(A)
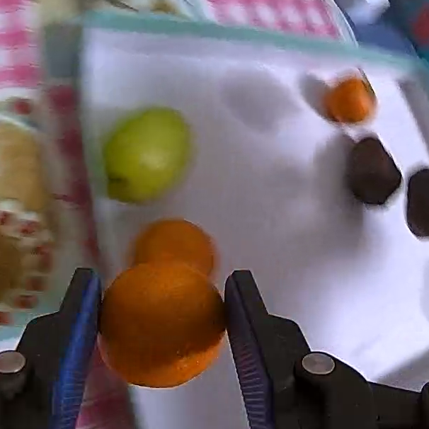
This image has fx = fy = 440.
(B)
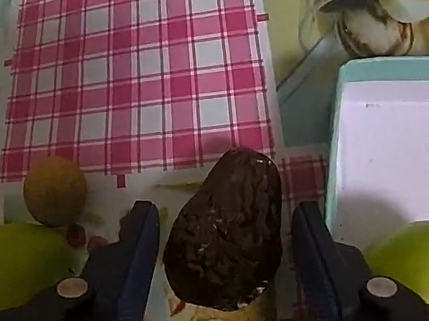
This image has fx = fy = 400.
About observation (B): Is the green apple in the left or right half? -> Right
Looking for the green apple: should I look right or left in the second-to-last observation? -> Left
